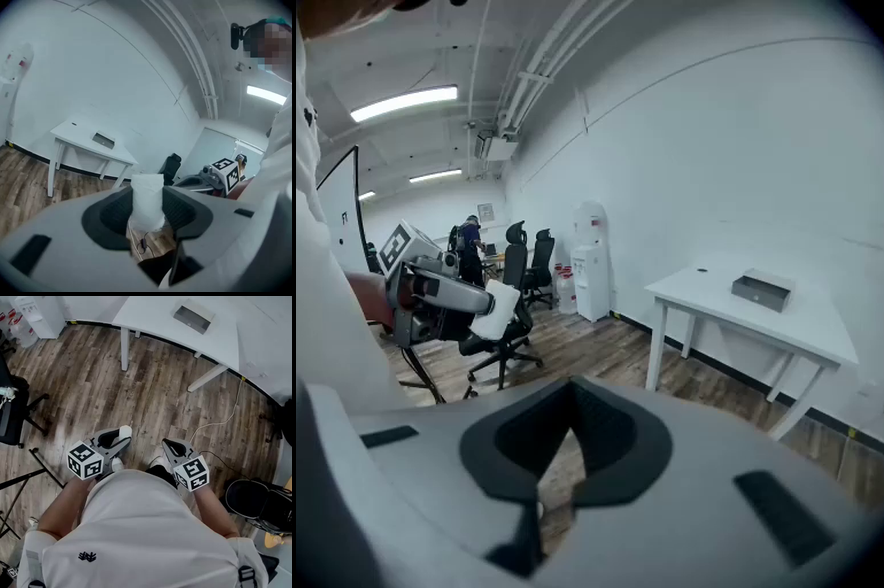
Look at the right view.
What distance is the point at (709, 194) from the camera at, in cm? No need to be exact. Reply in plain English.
In camera coordinates, the point at (709, 194) has a depth of 82 centimeters.
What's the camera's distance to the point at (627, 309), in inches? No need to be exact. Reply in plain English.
The depth of the point at (627, 309) is 67 inches.
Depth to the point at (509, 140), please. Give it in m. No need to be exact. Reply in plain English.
The estimated depth of the point at (509, 140) from the camera is 1.98 meters.
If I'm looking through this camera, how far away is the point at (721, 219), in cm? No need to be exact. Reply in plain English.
Measured from the camera, the point at (721, 219) is 82 centimeters away.
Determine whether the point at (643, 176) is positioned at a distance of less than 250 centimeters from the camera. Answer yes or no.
yes
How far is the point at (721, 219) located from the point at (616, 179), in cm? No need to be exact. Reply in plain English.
Measured point to point, the point at (721, 219) and the point at (616, 179) are 85 centimeters apart.
